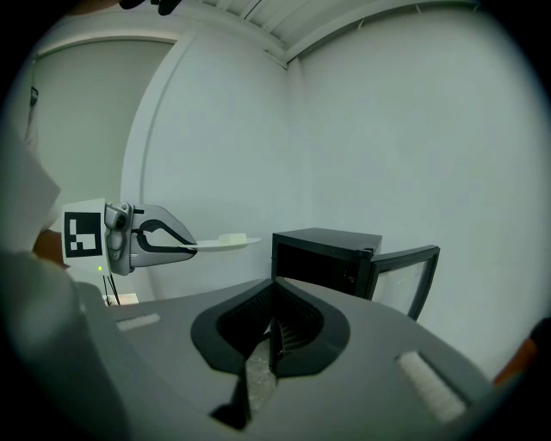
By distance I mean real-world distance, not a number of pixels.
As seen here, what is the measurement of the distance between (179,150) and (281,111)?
82.5cm

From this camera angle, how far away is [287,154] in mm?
945

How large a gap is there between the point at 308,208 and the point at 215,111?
2.810 feet

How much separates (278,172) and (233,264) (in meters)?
0.683

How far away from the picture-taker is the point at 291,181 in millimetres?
973

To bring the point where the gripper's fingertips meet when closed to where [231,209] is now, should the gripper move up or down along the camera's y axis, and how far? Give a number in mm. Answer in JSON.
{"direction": "up", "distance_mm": 98}

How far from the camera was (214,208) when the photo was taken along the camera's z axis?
2.153 ft

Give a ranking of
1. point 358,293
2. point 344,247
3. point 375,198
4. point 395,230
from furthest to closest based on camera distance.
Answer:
point 375,198, point 395,230, point 344,247, point 358,293

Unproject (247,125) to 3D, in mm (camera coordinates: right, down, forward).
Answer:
(-184, -597, 730)

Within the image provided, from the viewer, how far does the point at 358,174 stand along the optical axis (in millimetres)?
658

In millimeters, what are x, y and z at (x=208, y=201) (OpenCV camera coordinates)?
(-351, -82, 634)

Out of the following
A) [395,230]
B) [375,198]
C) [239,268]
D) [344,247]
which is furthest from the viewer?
[239,268]

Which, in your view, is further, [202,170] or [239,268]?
[239,268]

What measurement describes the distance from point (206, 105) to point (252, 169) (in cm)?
48.3

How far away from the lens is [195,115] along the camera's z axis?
1.752 ft

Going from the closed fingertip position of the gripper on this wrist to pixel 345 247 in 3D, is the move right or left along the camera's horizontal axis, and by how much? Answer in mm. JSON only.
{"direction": "right", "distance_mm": 211}

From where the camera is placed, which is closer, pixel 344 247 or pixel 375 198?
pixel 344 247

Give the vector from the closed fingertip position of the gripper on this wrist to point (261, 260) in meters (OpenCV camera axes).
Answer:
(-0.093, 0.236, 0.746)

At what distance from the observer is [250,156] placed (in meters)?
0.764

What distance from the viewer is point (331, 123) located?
2.413 ft

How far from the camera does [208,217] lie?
0.639 m

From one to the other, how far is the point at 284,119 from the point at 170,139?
32.94 inches

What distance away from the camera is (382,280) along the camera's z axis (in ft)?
0.883

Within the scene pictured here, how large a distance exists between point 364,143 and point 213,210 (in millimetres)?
933

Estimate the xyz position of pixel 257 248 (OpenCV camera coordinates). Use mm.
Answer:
(-119, 200, 832)

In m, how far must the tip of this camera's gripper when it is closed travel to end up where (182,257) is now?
0.156

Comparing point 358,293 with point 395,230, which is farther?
point 395,230
